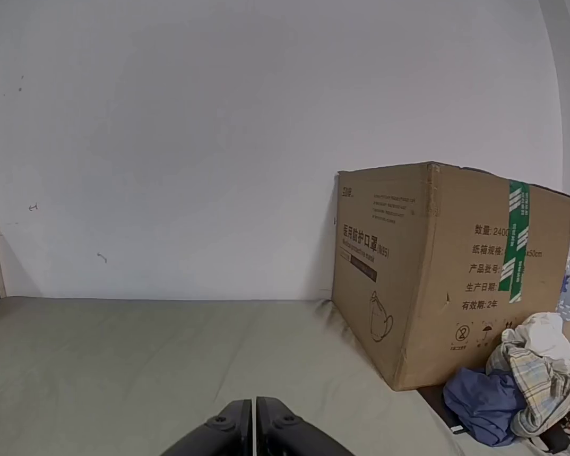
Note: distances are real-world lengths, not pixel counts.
the point at <492, 212> / the point at <106, 378> distance: 93.9 centimetres
the point at <171, 290> observed depth: 111.1 centimetres
farther from lens, the point at <204, 217> or the point at <311, 377>: the point at <204, 217>
the point at <318, 85> observed depth: 108.5 centimetres
which farther the point at <492, 212> vs the point at <282, 368>: the point at <282, 368>
measured distance the point at <204, 217> to the point at <311, 377>: 69.9 centimetres
